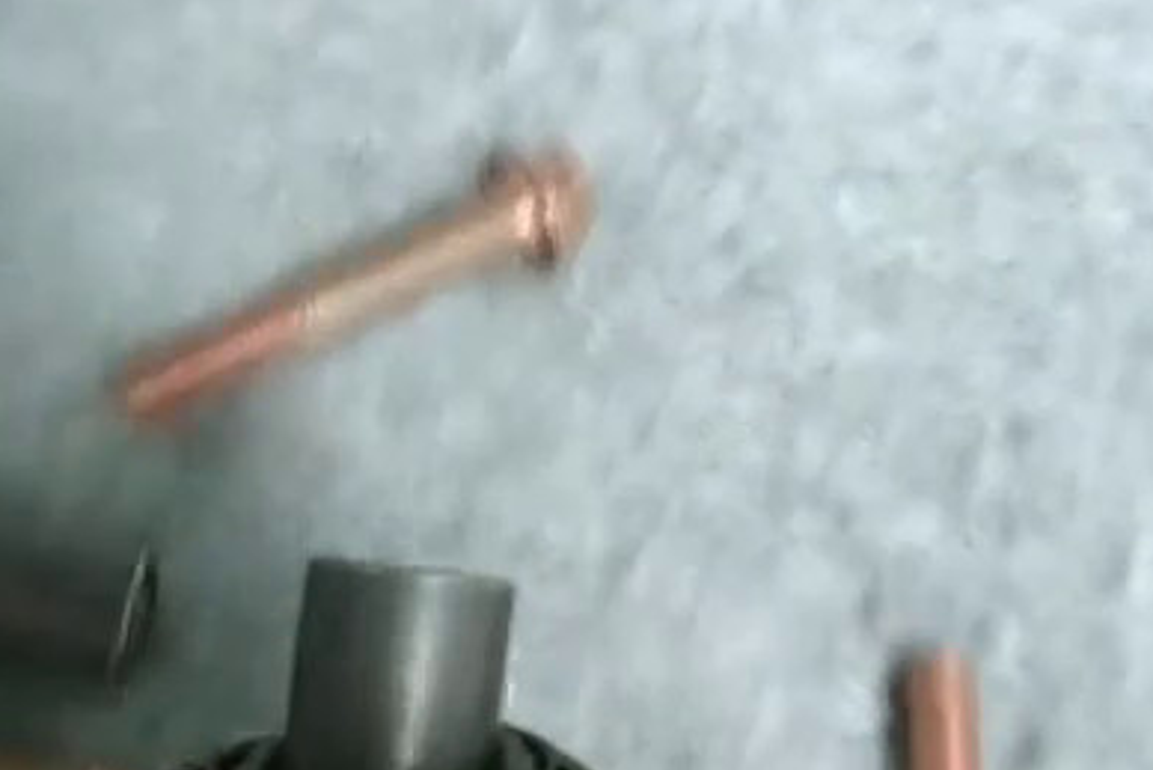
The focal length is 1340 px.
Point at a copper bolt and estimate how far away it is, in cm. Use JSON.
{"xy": [527, 212], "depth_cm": 19.0}
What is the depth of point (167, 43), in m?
0.21
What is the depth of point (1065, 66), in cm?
23.0
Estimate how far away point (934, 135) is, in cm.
22.1
